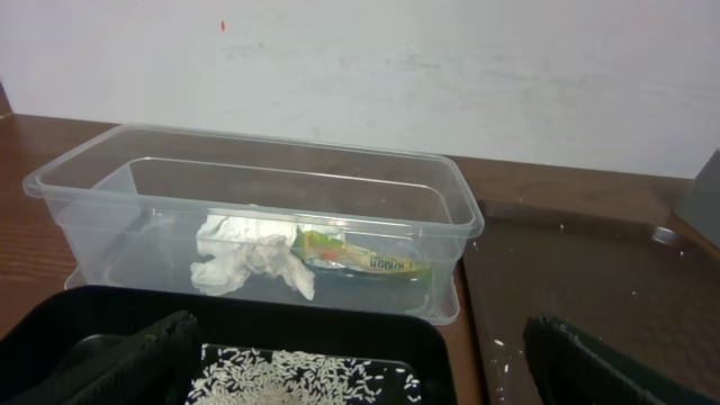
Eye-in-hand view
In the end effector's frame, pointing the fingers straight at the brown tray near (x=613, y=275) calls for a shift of 268mm to the right and 167mm down.
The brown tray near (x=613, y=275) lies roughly 398mm from the fingertips.
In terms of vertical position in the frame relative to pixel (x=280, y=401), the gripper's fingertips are further up.
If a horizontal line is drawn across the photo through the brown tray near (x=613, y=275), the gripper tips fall below it.
